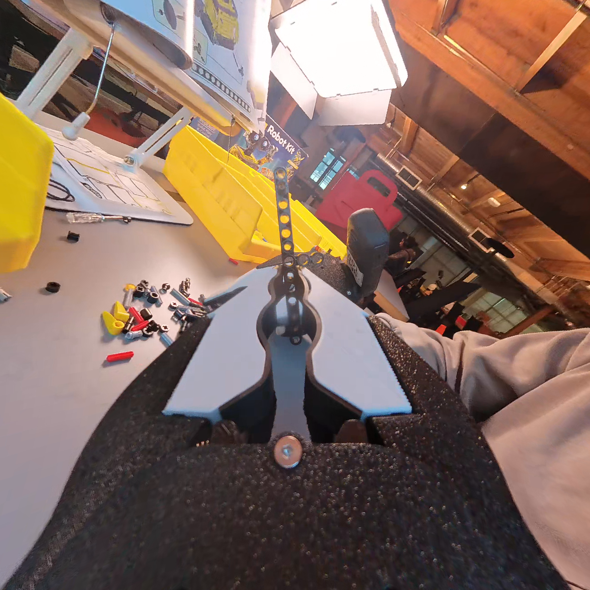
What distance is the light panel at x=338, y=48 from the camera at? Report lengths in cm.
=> 53.8 cm.
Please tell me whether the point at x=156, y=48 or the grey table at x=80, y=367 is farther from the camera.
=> The point at x=156, y=48.
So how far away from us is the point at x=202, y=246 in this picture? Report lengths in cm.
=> 37.6 cm.
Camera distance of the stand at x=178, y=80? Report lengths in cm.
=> 25.4 cm.
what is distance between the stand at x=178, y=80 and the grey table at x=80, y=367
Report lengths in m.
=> 0.283 m.
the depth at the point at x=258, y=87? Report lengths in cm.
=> 36.6 cm.
